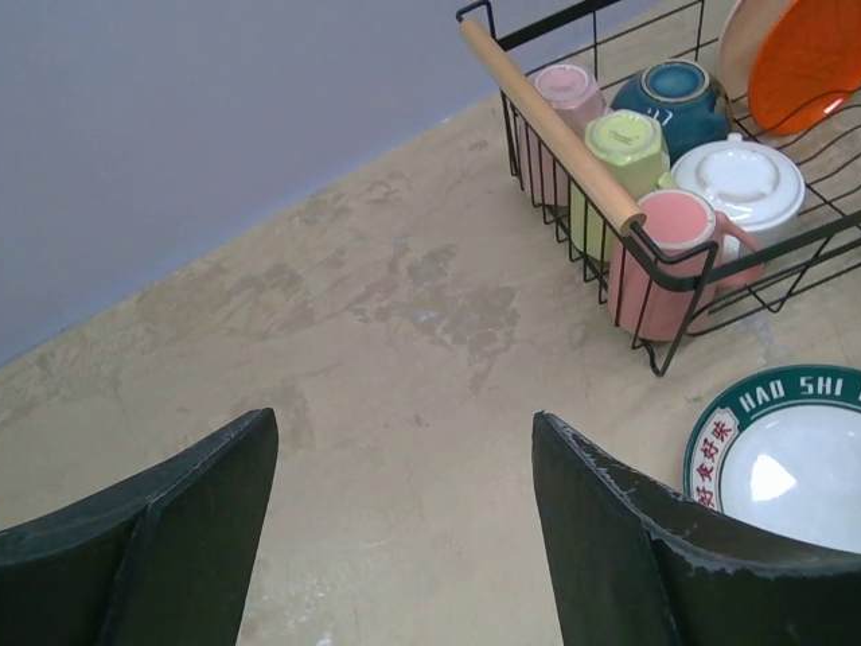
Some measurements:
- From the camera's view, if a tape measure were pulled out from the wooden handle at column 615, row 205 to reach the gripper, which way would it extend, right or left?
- left
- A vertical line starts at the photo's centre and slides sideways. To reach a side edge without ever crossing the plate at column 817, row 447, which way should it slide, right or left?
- left
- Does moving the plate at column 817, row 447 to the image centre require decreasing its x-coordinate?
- yes
